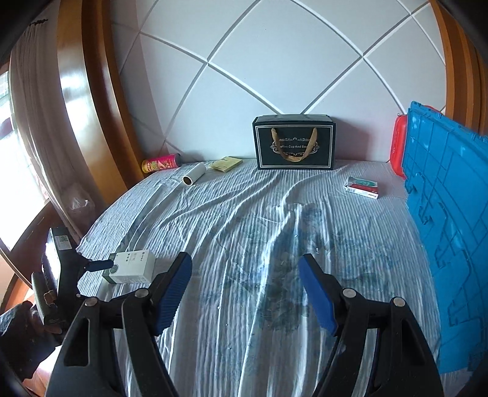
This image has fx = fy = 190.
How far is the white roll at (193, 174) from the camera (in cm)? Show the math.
Real size: about 10.8 cm
Endpoints: (184, 183), (205, 165)
Size in pixels = sqrt((205 - 184)^2 + (183 - 165)^2) = 28 px
Distance = focal length * real size / size in pixels = 190 * 10.8 / 28 = 73.3 cm
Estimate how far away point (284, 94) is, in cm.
60.0
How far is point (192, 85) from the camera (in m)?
0.633
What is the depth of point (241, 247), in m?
0.420
